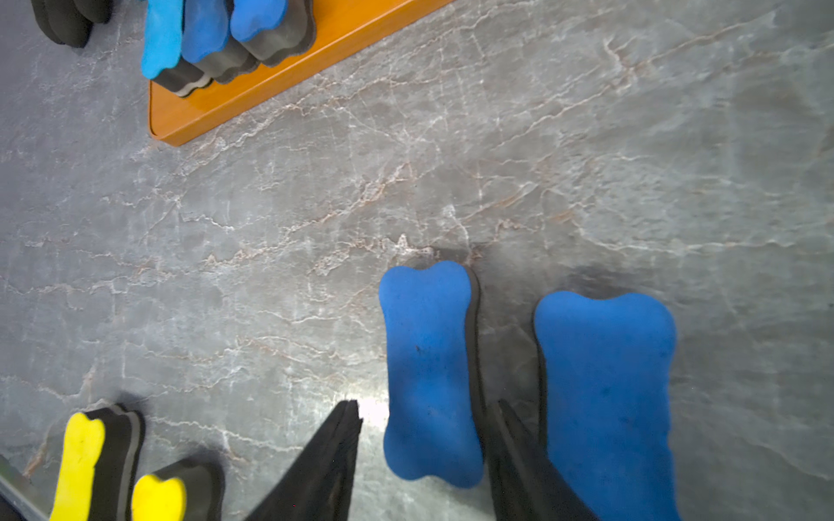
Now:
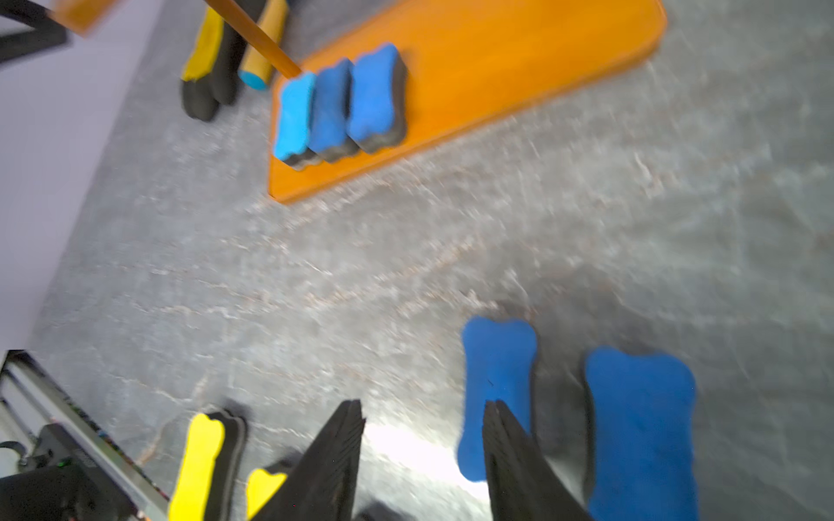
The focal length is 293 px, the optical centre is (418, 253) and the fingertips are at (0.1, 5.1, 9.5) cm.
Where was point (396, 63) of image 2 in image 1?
out of view
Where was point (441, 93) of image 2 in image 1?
out of view
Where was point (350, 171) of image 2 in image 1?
[246, 91]
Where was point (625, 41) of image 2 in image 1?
out of view
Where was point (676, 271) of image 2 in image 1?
[652, 189]
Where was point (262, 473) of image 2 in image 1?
[149, 479]
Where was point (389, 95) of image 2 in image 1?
out of view
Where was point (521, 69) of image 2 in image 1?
out of view
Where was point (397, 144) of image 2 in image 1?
[303, 50]
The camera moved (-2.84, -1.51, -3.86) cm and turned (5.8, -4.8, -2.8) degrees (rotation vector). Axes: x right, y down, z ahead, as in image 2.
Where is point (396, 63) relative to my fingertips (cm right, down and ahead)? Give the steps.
Same point in image 1: out of view, so can't triangulate
Depth ≈ 21.1 cm
Right of the camera ≈ -1.6 cm
Down from the camera ≈ -12.8 cm
From the fingertips = (right, down, depth) - fingertips = (-1.6, -12.8, 21.1) - (0.1, 5.1, 9.5) = (-1.7, -17.9, 11.6) cm
Between the fingers? no
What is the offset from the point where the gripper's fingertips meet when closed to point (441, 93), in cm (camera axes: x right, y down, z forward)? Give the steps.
Same point in image 1: out of view, so can't triangulate
Depth ≈ 20.9 cm
Right of the camera ≈ 1.6 cm
Down from the camera ≈ -10.7 cm
From the fingertips = (right, down, depth) - fingertips = (1.6, -10.7, 20.9) - (0.1, 5.1, 9.5) = (1.5, -15.8, 11.4) cm
Between the fingers? no
